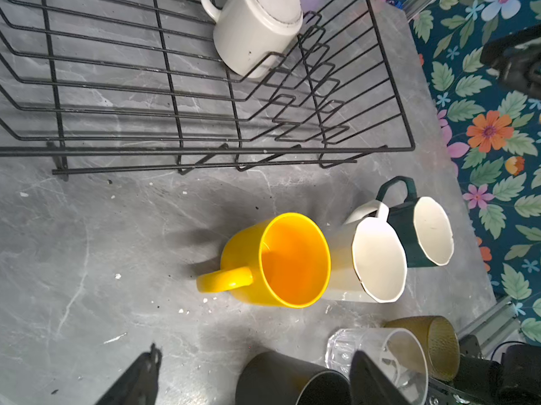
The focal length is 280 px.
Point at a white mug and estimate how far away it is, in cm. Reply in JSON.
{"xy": [259, 19], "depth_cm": 29.2}
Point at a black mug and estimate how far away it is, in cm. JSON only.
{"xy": [292, 395], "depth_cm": 23.4}
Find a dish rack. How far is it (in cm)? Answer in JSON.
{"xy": [70, 66], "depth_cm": 28.6}
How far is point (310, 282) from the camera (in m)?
0.281
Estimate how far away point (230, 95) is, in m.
0.380
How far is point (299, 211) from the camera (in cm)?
39.7
